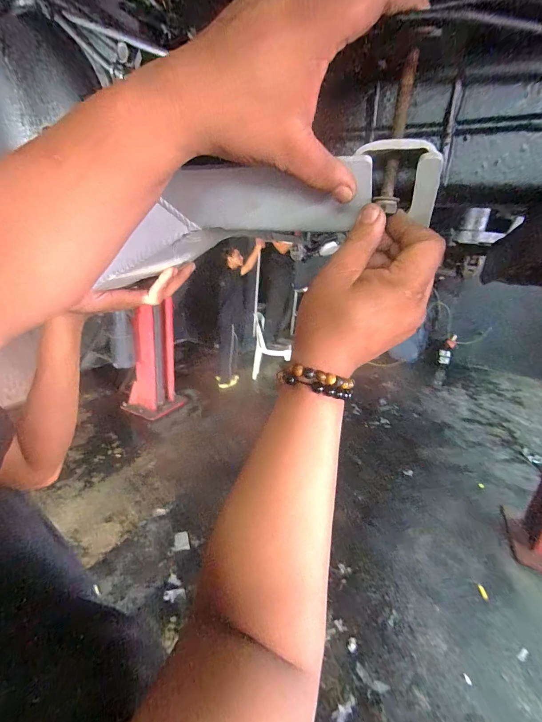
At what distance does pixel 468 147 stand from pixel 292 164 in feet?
0.419

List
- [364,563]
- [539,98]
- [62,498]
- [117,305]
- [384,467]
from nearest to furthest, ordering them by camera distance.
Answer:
[539,98], [117,305], [364,563], [62,498], [384,467]

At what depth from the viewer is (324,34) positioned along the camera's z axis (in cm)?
17.5

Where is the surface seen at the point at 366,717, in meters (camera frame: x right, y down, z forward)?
(0.336, 1.251, 1.117)

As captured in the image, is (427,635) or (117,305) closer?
(117,305)

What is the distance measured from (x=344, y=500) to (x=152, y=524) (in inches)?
46.56

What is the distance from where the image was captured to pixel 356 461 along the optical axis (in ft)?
7.990

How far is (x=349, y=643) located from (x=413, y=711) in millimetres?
272

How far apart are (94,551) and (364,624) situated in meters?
1.294

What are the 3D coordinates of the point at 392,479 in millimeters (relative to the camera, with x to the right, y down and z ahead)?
(849, 834, 2233)

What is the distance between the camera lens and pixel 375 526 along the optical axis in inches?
74.52

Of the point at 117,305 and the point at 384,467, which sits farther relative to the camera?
the point at 384,467

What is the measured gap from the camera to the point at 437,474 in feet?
7.639

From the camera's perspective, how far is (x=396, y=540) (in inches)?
70.88

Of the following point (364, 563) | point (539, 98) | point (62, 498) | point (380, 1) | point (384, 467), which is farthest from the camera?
point (384, 467)

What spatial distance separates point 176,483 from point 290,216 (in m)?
2.049

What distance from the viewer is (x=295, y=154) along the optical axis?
214mm

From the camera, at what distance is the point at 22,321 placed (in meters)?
0.264

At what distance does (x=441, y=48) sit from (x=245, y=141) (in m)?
0.148

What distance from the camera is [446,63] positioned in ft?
0.720

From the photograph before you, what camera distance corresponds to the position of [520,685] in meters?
1.226

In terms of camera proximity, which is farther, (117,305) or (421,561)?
(421,561)

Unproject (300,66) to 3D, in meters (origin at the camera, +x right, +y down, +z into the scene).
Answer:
(0.017, -0.168, 0.182)
